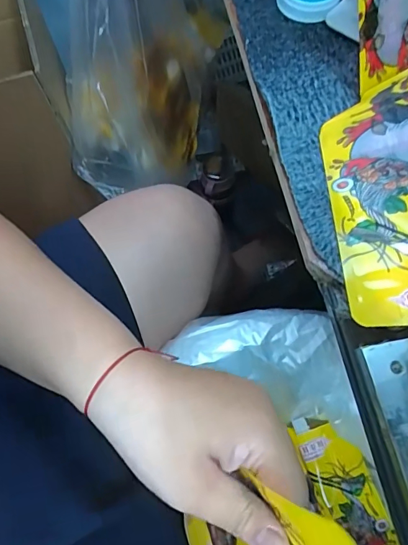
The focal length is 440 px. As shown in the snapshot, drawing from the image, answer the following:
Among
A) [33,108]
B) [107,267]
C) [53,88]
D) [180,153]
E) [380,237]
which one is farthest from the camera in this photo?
[180,153]

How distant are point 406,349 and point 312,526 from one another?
0.163 metres

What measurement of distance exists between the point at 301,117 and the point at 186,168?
1.523 feet

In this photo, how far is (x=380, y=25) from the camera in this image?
35.0cm

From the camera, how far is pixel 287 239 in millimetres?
891

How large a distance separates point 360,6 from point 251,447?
327mm

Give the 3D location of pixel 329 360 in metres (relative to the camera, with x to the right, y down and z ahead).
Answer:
(0.128, 0.089, 0.455)

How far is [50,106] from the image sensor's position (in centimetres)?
61.4

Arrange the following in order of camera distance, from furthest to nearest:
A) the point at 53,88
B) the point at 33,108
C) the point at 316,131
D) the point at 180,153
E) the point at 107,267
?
the point at 180,153 → the point at 53,88 → the point at 33,108 → the point at 107,267 → the point at 316,131

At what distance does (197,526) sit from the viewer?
475 millimetres

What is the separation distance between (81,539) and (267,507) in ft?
0.448

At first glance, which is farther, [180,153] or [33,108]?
[180,153]

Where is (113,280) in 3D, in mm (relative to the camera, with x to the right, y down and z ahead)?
(-100, 8, 488)

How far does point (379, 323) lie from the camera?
0.996ft

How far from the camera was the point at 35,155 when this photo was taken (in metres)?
0.672

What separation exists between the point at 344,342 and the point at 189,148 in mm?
549

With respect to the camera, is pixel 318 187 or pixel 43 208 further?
pixel 43 208

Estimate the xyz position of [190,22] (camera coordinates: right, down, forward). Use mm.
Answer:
(-22, -430, 742)

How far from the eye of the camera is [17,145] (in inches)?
25.49

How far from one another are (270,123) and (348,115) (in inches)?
2.53

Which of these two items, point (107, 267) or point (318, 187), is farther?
point (107, 267)

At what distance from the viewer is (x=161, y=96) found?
77.6 centimetres

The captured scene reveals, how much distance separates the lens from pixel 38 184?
70.9 centimetres
